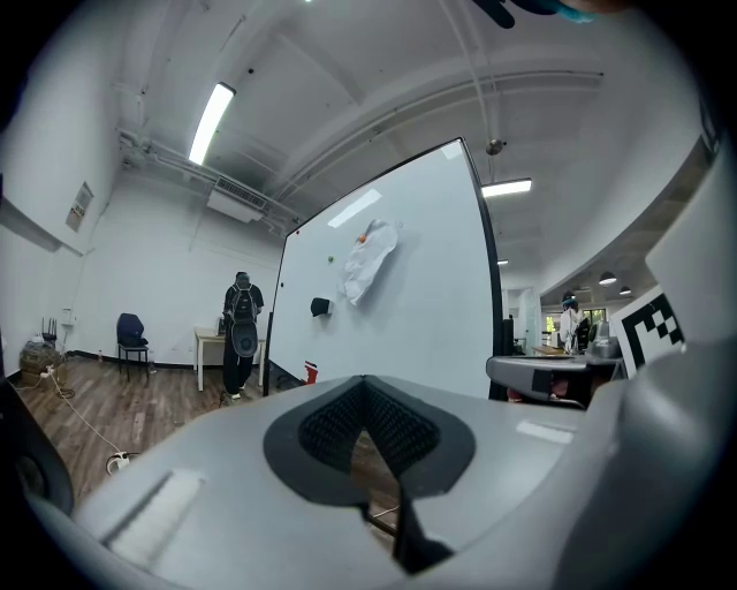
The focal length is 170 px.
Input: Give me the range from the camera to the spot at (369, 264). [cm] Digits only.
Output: 48.3
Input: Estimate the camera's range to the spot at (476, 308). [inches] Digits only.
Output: 12.7
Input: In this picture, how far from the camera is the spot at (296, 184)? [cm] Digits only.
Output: 253.3
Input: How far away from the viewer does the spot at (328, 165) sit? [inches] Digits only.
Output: 86.7
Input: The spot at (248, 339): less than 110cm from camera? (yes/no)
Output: no
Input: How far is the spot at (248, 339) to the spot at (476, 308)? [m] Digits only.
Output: 2.311
